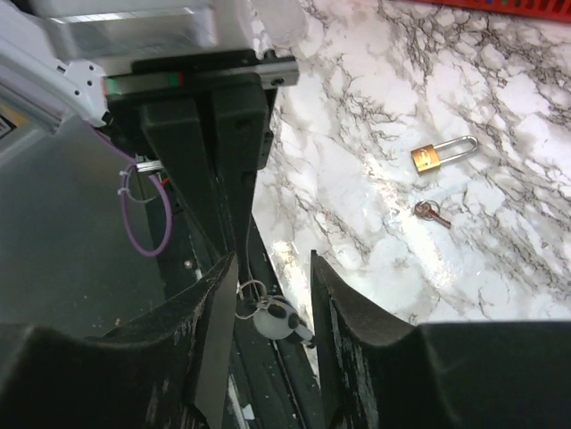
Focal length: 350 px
Guess how far the small reddish key seen at (431, 213) is from the lens. Give it in millimetres.
Answer: 398 millimetres
Determine the distance from the small reddish key seen at (431, 213) to the spot at pixel (146, 236). Give it in millimetres.
Answer: 407 millimetres
Work out whether the spot at pixel (146, 236) or the spot at pixel (232, 202) is the more distant one.
Answer: The spot at pixel (146, 236)
